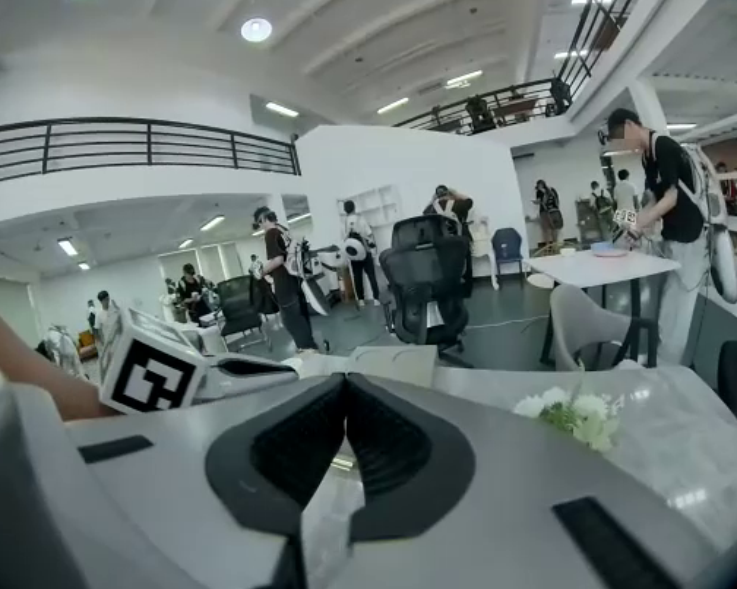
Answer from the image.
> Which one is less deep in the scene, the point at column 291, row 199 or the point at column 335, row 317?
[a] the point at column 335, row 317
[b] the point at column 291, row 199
a
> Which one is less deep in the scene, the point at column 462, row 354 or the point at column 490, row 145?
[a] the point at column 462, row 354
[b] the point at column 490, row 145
a
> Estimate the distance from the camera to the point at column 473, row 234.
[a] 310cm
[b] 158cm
a
